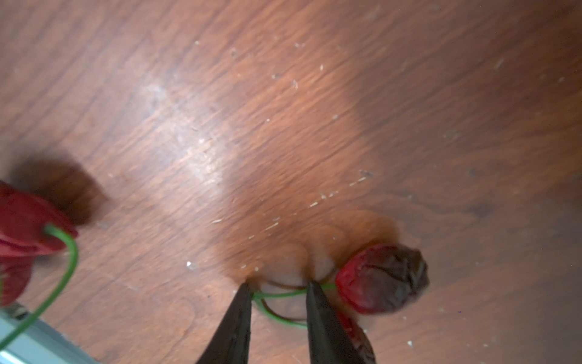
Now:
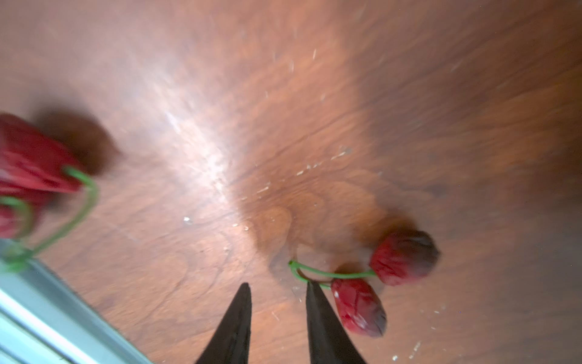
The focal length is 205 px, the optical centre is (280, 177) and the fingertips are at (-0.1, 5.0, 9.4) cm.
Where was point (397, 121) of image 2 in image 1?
[427, 135]
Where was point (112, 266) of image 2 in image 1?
[113, 318]
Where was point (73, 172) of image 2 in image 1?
[53, 231]
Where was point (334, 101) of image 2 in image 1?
[349, 119]
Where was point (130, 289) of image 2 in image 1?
[134, 339]
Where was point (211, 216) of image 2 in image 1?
[216, 258]
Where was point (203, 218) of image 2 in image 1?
[207, 262]
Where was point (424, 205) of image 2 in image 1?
[466, 229]
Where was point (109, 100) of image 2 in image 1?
[91, 143]
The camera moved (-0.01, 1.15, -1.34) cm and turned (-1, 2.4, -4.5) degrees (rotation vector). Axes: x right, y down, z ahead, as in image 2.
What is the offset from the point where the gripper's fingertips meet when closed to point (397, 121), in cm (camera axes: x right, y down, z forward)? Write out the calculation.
In image 1: (427, 135)
Lens distortion: small
Without the rotation = (427, 135) rotated by (1, -2.4, 4.5) degrees = (418, 144)
Shift in y = 144 - 121 = 23 px
Pixels from centre = 144 - 177 = -33 px
Depth = (focal length * move down - pixels from centre * move ahead) / shift = (205 * 1.15 - (-33) * (-1.34)) / 23 = (235.75 - 44.22) / 23 = 191.53 / 23 = 8.3 cm
Right of the camera = (x - centre x) * depth / focal length = (397 - 280) * 8.3 / 205 = 4.7 cm
Down from the camera = (y - centre y) * depth / focal length = (121 - 177) * 8.3 / 205 = -2.3 cm
Offset = (right, down, depth) - fingertips = (4.7, -2.3, 8.3) - (-0.1, 5.0, 9.4) = (4.8, -7.3, -1.1) cm
Would closing now pinch that exact spot? no
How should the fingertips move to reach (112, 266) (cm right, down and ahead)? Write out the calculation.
In image 1: (113, 318)
Lens distortion: small
Without the rotation = (113, 318) rotated by (1, -2.4, 4.5) degrees = (89, 304)
Shift in y = 304 - 266 = 38 px
Pixels from centre = 304 - 177 = 127 px
Depth = (focal length * move down - pixels from centre * move ahead) / shift = (205 * 1.15 - 127 * (-1.34)) / 38 = (235.75 - (-170.18)) / 38 = 405.93 / 38 = 10.7 cm
Right of the camera ~ -8.8 cm
Down from the camera ~ 4.4 cm
Offset = (right, down, depth) - fingertips = (-8.8, 4.4, 10.7) - (-0.1, 5.0, 9.4) = (-8.7, -0.6, 1.3) cm
Would closing now pinch that exact spot? no
